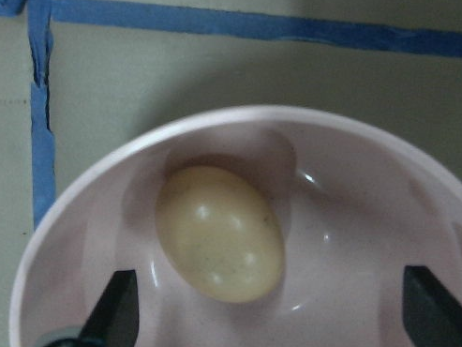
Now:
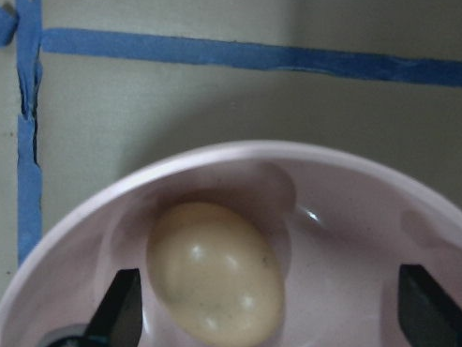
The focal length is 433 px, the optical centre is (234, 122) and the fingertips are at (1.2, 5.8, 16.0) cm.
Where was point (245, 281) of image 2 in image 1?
[247, 239]
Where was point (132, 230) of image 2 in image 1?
[141, 192]
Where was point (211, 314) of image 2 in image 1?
[216, 269]
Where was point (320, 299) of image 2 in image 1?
[318, 259]
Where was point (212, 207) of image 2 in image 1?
[216, 171]
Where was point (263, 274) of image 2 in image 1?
[264, 233]
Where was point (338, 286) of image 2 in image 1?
[336, 247]
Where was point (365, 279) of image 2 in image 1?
[362, 240]
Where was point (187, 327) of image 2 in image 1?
[194, 281]
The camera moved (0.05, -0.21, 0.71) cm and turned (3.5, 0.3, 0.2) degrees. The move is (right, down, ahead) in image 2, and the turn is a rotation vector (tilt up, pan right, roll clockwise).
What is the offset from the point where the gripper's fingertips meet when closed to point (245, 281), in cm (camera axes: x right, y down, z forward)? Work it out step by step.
Same point in image 1: (247, 239)
Lens distortion: small
Without the rotation = (247, 239) rotated by (-3.5, -0.3, -0.2) degrees = (245, 268)
Disparity in y = 268 - 281 = -13 px
Pixels from centre = 268 - 122 = 146 px
Depth = (focal length * move down - pixels from centre * move ahead) / disparity = (433 * (-0.21) - 146 * 0.71) / (-13) = (-90.93 - 103.66) / (-13) = -194.59 / (-13) = 15.0 cm
Right of the camera = (x - centre x) * depth / focal length = (245 - 234) * 15.0 / 433 = 0.4 cm
Down from the camera = (y - centre y) * depth / focal length = (281 - 122) * 15.0 / 433 = 5.5 cm
From the fingertips = (right, down, depth) - fingertips = (0.4, 5.5, 15.0) - (1.2, 5.8, 16.0) = (-0.8, -0.3, -1.0) cm
Would closing now pinch that exact spot? yes
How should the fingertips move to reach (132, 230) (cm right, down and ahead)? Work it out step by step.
Same point in image 1: (141, 192)
Lens distortion: small
Without the rotation = (141, 192) rotated by (-3.5, -0.3, -0.2) degrees = (138, 220)
Disparity in y = 220 - 230 = -10 px
Pixels from centre = 220 - 122 = 98 px
Depth = (focal length * move down - pixels from centre * move ahead) / disparity = (433 * (-0.21) - 98 * 0.71) / (-10) = (-90.93 - 69.58) / (-10) = -160.51 / (-10) = 16.1 cm
Right of the camera = (x - centre x) * depth / focal length = (132 - 234) * 16.1 / 433 = -3.8 cm
Down from the camera = (y - centre y) * depth / focal length = (230 - 122) * 16.1 / 433 = 4.0 cm
From the fingertips = (right, down, depth) - fingertips = (-3.8, 4.0, 16.1) - (1.2, 5.8, 16.0) = (-5.0, -1.8, 0.1) cm
Would closing now pinch that exact spot? no
